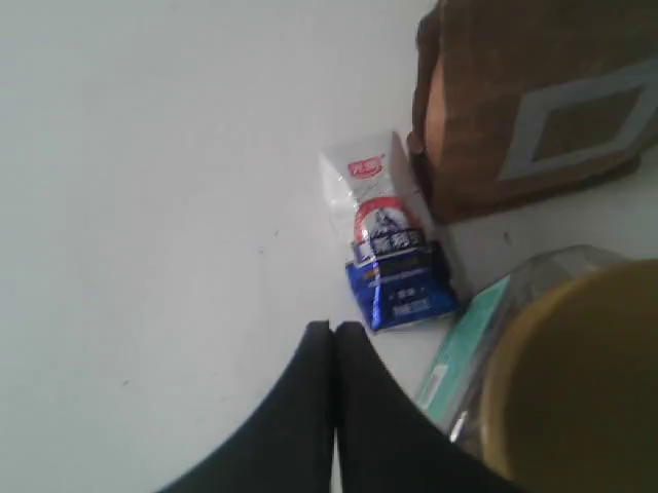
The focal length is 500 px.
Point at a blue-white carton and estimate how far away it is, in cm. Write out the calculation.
Location: (389, 247)
Opposite edges: (360, 138), (412, 322)
Size in pixels = sqrt((412 - 360)^2 + (322 - 138)^2) = 191 px
Physical size ≈ 10.1 cm
Depth = focal length * physical size / size in pixels = 500 * 10.1 / 191 = 26.4 cm
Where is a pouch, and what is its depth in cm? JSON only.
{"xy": [535, 102], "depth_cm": 20.2}
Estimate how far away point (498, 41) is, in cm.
18.1
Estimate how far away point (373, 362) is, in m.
0.10
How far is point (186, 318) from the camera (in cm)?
29.8
